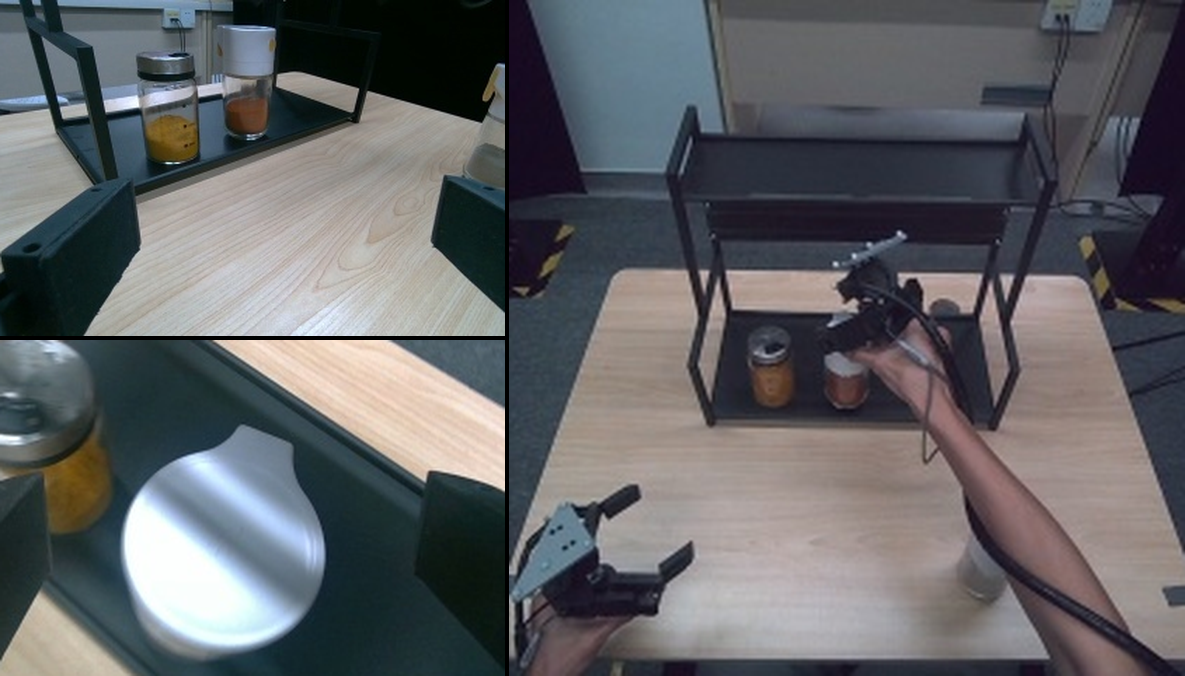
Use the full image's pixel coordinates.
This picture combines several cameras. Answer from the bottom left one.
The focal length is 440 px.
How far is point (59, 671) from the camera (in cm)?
29.7
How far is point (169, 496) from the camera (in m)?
0.204
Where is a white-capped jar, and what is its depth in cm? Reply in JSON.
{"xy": [224, 542], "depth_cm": 19.4}
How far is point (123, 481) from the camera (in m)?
0.357
